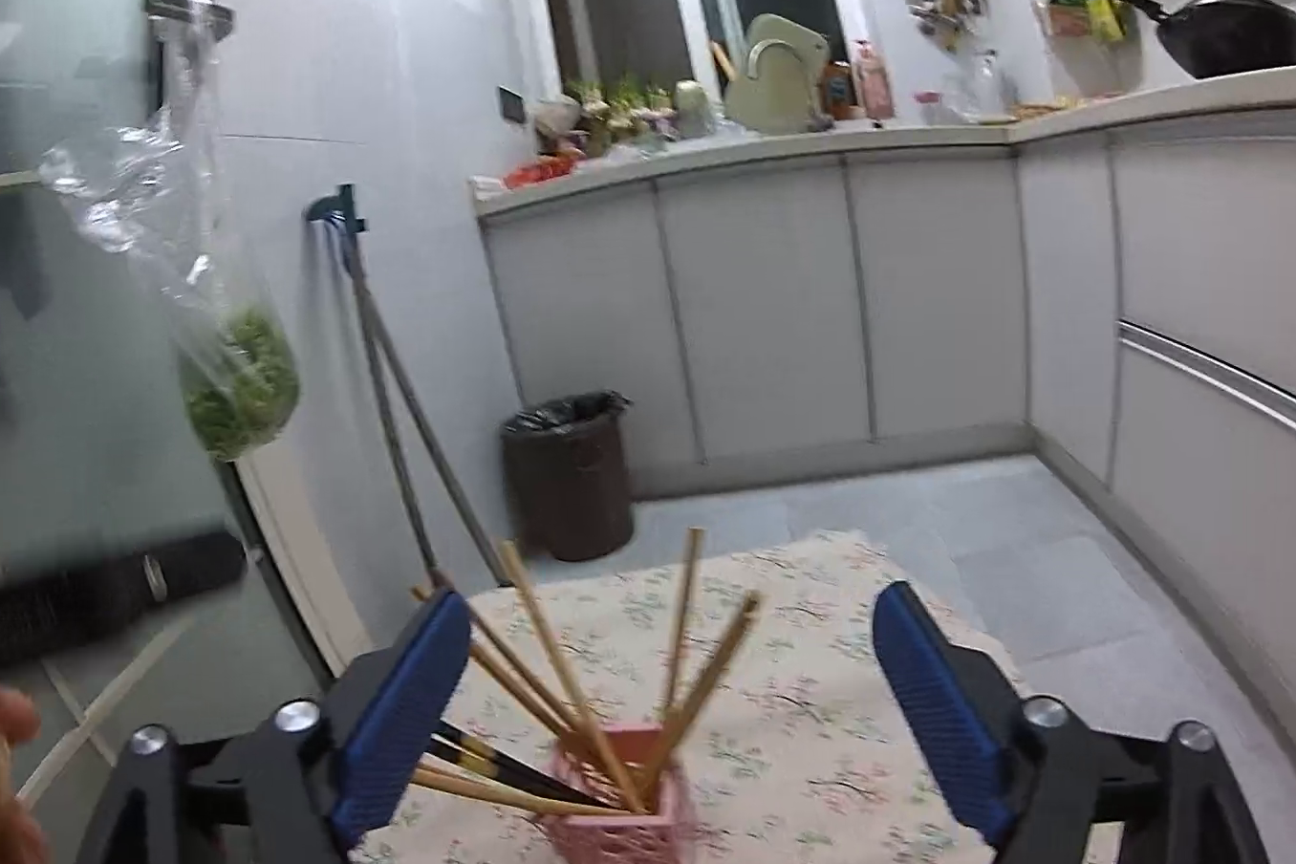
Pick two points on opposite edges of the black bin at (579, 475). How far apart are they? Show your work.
Real size: about 35.9 cm
Opposite edges: (562, 398), (571, 561)
Size in pixels = sqrt((571 - 562)^2 + (561 - 398)^2) = 163 px
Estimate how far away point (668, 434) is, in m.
1.368
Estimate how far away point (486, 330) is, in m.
1.222
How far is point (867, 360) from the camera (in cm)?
124.8
